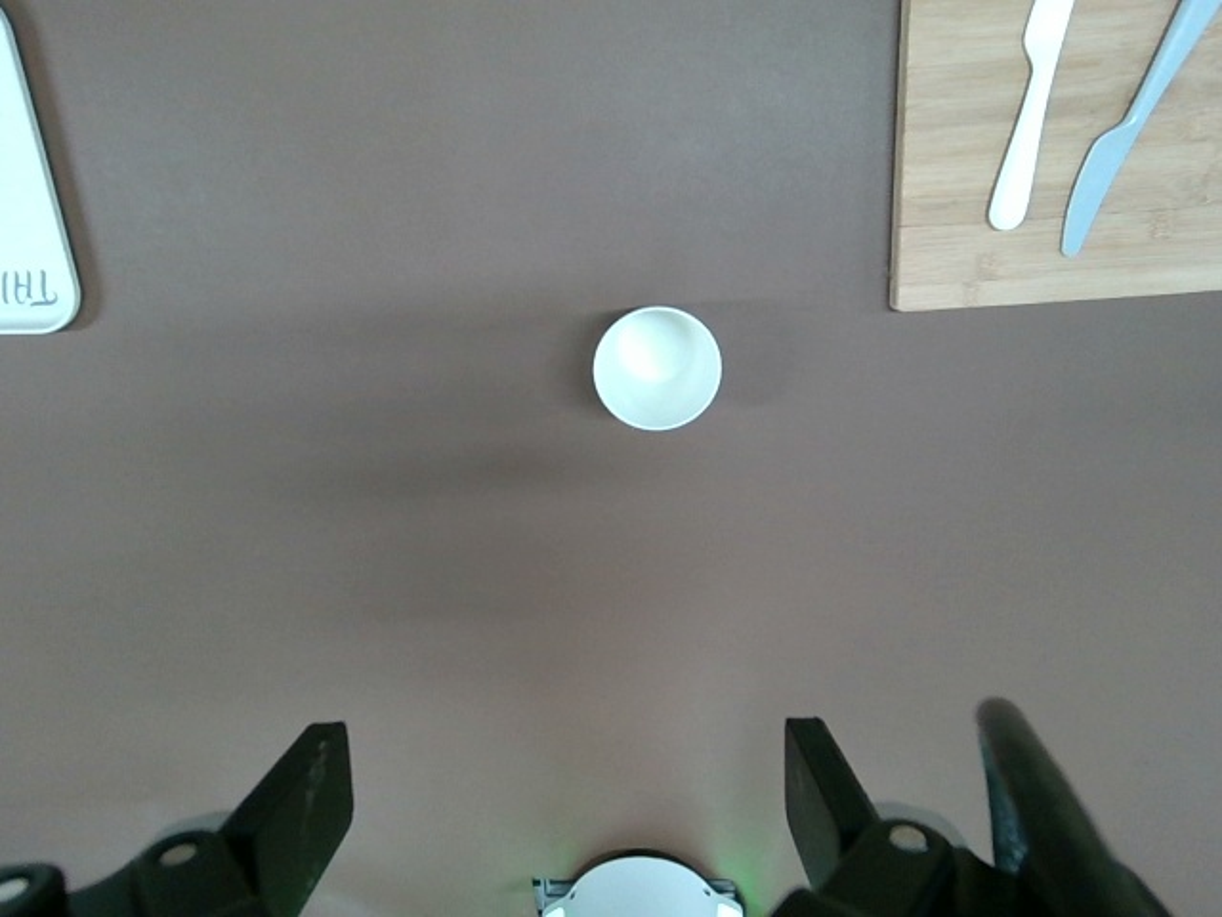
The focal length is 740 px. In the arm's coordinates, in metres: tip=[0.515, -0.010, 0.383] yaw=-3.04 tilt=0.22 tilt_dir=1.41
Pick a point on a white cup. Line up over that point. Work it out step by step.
White cup: pixel (655, 358)
Where the gripper would land: (622, 389)
Gap right in the image: about 0.023 m
Gap up in the image: about 0.014 m
Image right, in the arm's axes = (cos(yaw), sin(yaw)) = (cos(-3.04), sin(-3.04)) = (-0.995, -0.101)
Image up, in the arm's axes = (-sin(yaw), cos(yaw)) = (0.101, -0.995)
Move = gap right * image right + gap up * image up = 0.023 * (-0.995, -0.101) + 0.014 * (0.101, -0.995) = (-0.021, -0.016) m
New position = tip + move = (0.515, -0.010) + (-0.021, -0.016) = (0.494, -0.026) m
Length of the move = sqrt((-0.021)^2 + (-0.016)^2) = 0.026 m
Lined up before moving (within 0.02 m)? 0.026 >= 0.02, so no
